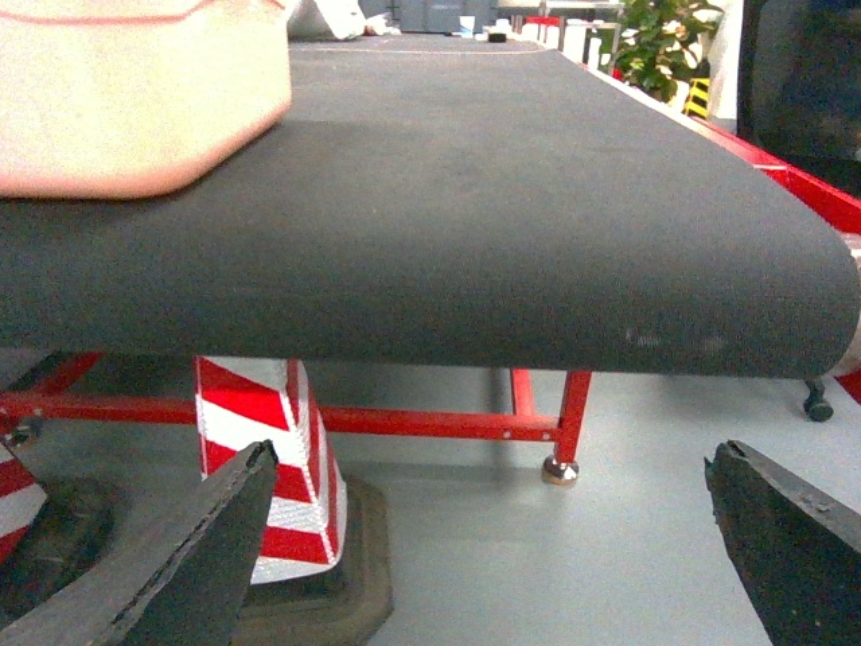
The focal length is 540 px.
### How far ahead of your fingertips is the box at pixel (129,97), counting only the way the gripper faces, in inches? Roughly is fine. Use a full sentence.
The forward distance from the fingertips along the gripper's pointing direction to the box at pixel (129,97) is 9 in.

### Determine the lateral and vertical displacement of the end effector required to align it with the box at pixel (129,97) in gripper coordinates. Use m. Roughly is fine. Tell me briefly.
It's 0.18 m to the left and 0.04 m up.

